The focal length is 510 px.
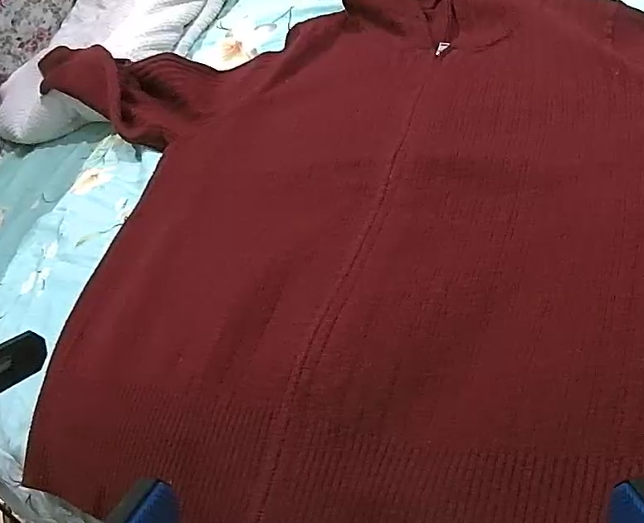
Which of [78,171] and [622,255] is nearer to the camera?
[622,255]

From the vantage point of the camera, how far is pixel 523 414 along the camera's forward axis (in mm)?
188

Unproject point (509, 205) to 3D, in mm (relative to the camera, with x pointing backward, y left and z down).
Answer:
(-273, -105, -34)

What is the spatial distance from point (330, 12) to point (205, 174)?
283 millimetres

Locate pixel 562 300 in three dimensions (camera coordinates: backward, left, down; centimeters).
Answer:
(-21.9, -11.1, 1.6)

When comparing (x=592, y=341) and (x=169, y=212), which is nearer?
(x=592, y=341)

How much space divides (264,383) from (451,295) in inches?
4.10

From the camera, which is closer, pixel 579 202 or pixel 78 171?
pixel 579 202

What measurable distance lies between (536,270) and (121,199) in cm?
38.4

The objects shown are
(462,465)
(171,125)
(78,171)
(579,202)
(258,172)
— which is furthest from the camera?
(78,171)

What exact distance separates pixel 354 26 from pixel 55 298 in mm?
394

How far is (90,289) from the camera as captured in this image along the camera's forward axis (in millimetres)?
379

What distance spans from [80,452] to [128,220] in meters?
0.207

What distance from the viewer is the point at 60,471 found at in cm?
27.6

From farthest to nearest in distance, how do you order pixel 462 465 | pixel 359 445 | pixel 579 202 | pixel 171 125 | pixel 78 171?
pixel 78 171 → pixel 171 125 → pixel 579 202 → pixel 359 445 → pixel 462 465

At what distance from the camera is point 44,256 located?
457mm

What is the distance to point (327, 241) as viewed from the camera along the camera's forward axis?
0.306m

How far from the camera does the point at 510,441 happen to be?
0.599 ft

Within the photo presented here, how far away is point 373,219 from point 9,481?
0.329 m

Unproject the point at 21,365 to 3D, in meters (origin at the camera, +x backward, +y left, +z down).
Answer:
(-0.191, 0.132, 0.039)

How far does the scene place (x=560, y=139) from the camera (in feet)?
0.969

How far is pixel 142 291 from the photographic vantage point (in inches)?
13.66

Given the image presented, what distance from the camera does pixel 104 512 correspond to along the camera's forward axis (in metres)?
0.245
